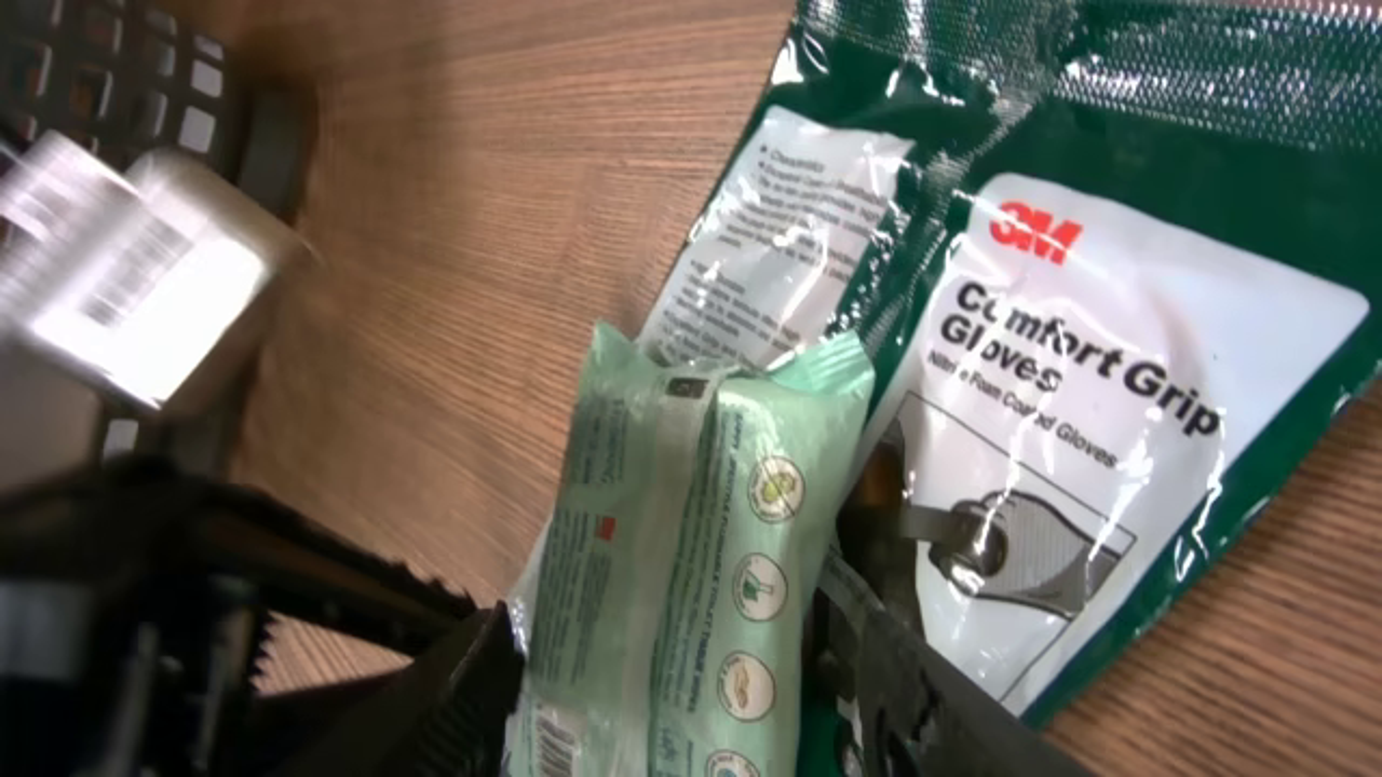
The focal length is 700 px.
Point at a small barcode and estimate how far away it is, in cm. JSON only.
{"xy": [145, 257], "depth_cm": 11.9}
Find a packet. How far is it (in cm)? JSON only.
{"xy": [679, 557], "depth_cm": 14.1}
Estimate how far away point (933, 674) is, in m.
0.07
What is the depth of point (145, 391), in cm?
12.0
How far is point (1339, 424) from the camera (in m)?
0.11
